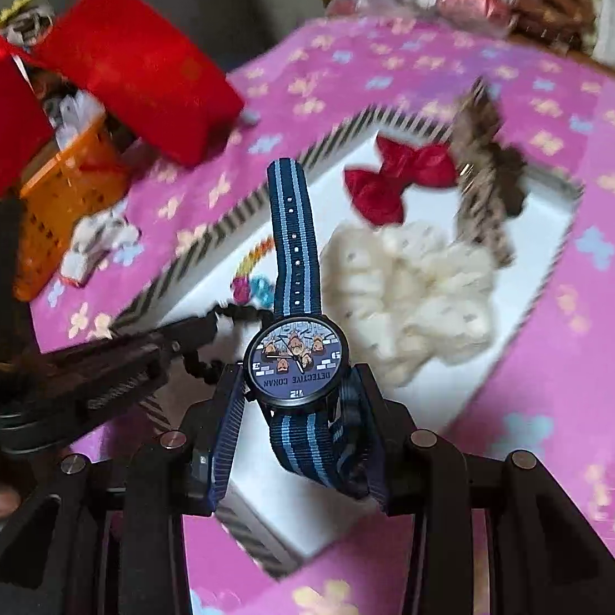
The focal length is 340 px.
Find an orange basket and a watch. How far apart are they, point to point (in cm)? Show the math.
Orange basket: at (85, 177), depth ≈ 37.8 cm
Watch: at (298, 370), depth ≈ 11.3 cm
Offset in the image plane ≈ 32.4 cm
Depth offset = 37.8 - 11.3 = 26.5 cm
Distance = √(offset in the image plane² + depth offset²) = √(32.4² + 26.5²) = 41.9 cm
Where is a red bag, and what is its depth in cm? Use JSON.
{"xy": [109, 44], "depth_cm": 25.4}
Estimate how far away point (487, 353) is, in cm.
18.2
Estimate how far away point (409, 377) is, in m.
0.189
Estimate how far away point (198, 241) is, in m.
0.270
